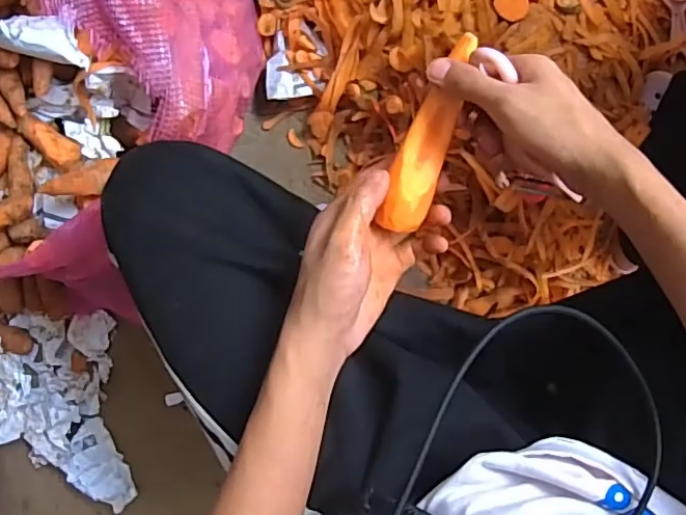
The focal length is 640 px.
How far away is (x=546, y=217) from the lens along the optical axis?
2.267 ft

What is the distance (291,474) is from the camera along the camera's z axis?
0.381m

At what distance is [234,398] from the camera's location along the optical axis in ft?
1.395

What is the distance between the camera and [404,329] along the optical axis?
1.440 ft

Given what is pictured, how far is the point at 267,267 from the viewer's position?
0.432 metres

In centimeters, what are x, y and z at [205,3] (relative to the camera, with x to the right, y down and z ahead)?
(-15.1, -28.0, 65.4)

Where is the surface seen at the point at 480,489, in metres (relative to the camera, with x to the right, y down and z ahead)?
(0.086, 0.144, 0.372)

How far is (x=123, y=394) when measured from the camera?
0.921 metres

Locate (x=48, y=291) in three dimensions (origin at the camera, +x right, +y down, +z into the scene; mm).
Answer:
(-451, 51, 905)

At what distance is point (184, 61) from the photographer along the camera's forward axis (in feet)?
1.976

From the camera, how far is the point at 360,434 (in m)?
0.417

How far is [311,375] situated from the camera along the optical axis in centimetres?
39.0
